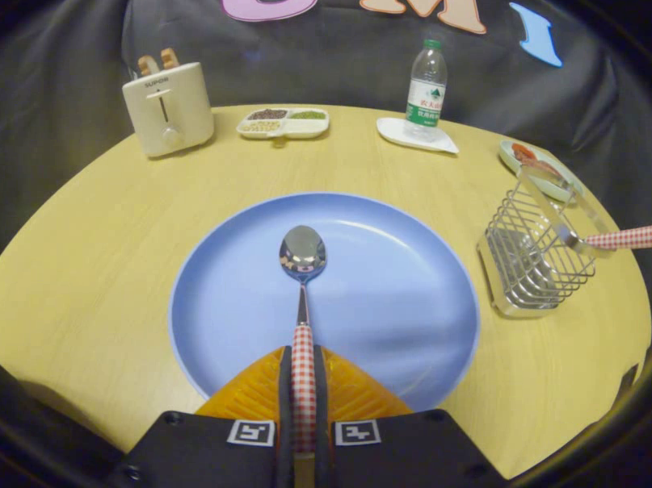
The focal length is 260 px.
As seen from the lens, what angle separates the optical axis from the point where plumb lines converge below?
Approximately 40 deg.
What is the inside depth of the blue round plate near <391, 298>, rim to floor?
Approximately 0.025 m.
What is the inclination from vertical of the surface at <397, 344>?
Approximately 82 deg.
